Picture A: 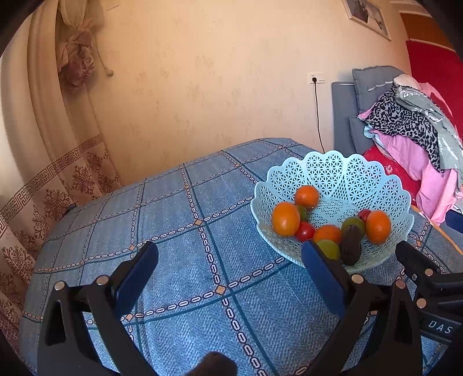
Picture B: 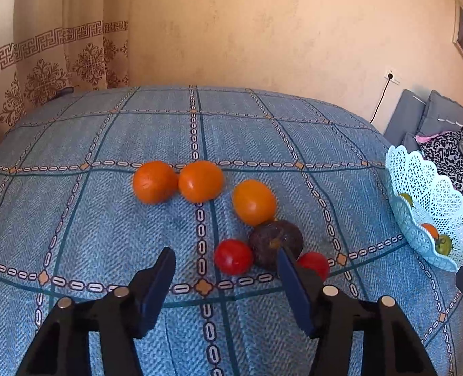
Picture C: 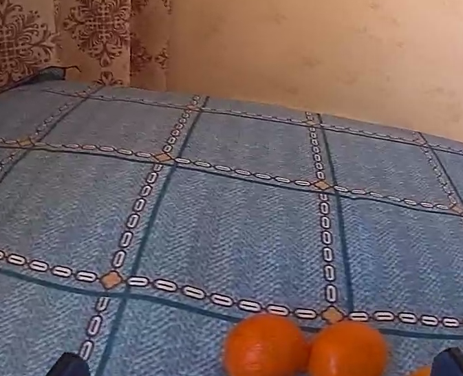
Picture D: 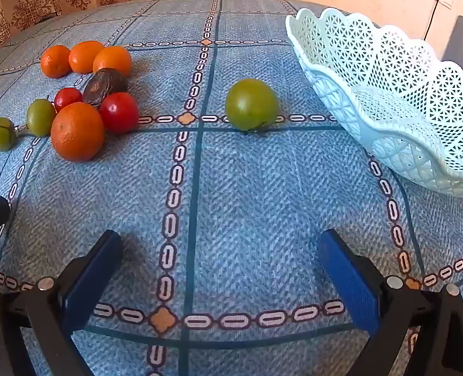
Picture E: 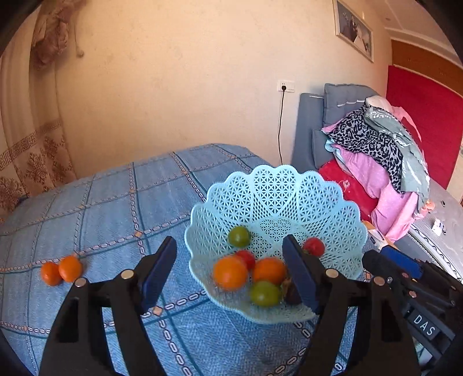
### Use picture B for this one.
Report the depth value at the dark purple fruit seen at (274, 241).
14.3 cm

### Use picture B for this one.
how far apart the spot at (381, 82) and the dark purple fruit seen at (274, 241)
143.1 cm

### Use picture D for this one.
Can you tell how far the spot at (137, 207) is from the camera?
12.1 cm

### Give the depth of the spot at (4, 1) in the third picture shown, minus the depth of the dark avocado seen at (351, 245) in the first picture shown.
30.2 cm

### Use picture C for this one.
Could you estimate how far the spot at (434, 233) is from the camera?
29.5 cm

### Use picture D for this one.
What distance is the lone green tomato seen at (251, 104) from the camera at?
13.4 cm

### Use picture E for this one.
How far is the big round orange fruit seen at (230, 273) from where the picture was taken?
14.8 cm

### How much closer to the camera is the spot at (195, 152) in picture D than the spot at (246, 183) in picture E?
13.2 cm

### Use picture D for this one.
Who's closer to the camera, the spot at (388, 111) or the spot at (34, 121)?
The spot at (34, 121)

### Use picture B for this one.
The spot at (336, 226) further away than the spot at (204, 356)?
Yes

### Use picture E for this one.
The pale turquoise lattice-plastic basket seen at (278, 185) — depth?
27.7 cm

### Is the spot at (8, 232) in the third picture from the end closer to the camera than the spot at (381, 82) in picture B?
Yes

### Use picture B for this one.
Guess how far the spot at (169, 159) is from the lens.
21.9 cm

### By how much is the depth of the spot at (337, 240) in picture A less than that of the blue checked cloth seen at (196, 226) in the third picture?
11.1 cm

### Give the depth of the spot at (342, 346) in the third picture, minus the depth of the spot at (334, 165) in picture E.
-102.9 cm

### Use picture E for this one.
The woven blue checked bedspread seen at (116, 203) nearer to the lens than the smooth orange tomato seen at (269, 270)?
No

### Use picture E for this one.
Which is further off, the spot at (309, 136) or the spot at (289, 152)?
The spot at (289, 152)

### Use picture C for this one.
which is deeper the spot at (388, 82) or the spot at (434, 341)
The spot at (388, 82)

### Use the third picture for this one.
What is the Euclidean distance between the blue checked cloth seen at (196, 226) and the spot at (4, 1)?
40.7 cm

